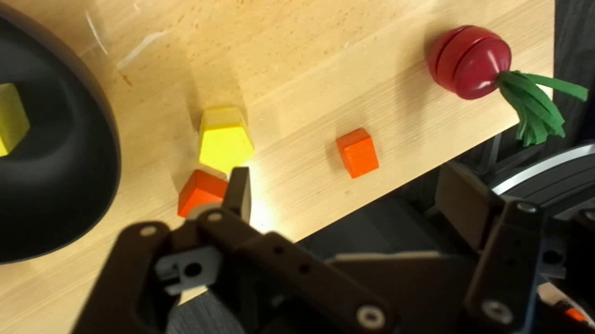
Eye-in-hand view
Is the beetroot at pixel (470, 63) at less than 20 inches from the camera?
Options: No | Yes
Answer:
Yes
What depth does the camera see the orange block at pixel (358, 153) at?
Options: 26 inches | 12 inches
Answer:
12 inches
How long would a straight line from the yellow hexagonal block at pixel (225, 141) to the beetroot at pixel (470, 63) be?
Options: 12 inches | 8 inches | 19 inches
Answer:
8 inches
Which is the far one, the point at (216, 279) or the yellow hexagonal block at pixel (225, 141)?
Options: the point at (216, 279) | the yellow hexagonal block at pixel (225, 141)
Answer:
the yellow hexagonal block at pixel (225, 141)
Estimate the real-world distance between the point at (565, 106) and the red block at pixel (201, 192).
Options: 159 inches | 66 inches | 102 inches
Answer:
66 inches
